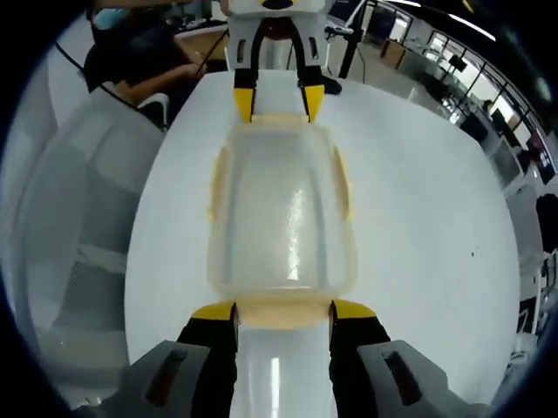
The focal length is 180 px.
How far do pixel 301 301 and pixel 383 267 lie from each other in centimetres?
14.5

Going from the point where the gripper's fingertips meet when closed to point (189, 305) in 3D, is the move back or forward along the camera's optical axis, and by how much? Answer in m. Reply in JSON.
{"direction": "forward", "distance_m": 0.036}

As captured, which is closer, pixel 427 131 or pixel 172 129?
pixel 172 129

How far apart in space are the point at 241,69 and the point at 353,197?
20.6cm

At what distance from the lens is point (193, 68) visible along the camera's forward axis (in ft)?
1.749

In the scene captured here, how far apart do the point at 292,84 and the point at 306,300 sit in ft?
1.406

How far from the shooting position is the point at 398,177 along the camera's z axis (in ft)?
0.851

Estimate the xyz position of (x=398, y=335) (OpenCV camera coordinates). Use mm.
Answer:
(148, 156, 161)

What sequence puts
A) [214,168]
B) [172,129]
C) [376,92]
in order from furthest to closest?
1. [376,92]
2. [172,129]
3. [214,168]

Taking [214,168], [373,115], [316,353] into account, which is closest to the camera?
[316,353]

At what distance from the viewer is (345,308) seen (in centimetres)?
8.9

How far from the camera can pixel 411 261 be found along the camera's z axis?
0.202m

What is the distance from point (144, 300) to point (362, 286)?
10.22 inches

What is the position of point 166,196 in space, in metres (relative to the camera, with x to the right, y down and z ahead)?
(-0.154, -0.023, 0.213)

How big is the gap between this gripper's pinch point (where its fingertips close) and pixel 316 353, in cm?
10.2

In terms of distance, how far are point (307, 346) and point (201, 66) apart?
3.241 feet

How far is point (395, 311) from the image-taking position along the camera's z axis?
0.175 m

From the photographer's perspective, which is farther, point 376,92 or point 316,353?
point 376,92

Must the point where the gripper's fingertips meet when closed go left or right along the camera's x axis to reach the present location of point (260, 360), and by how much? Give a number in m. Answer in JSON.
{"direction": "left", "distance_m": 0.034}

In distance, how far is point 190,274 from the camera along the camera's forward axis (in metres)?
0.178

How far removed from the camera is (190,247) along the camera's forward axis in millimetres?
190

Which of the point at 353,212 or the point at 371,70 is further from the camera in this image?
the point at 371,70

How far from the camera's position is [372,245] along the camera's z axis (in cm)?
20.8

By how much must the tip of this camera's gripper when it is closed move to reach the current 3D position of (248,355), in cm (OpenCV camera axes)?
(-4.6, 9.3, 2.0)

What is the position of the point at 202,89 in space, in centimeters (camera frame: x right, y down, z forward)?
(-18.3, -28.7, 32.7)

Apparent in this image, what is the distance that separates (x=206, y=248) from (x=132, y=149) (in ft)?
0.727

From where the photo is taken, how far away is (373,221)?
0.221 metres
